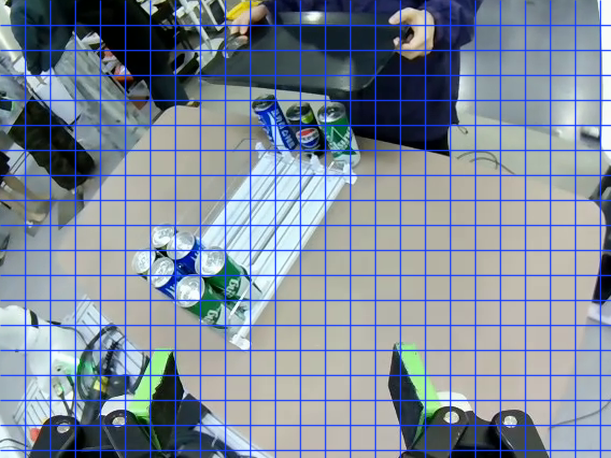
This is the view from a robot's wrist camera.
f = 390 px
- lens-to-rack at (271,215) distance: 0.75 m
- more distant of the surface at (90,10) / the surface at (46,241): the surface at (46,241)
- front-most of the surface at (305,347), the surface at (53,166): the surface at (305,347)
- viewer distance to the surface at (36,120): 2.16 m
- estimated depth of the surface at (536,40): 2.07 m
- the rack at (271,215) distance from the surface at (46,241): 2.81 m
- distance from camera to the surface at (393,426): 0.49 m
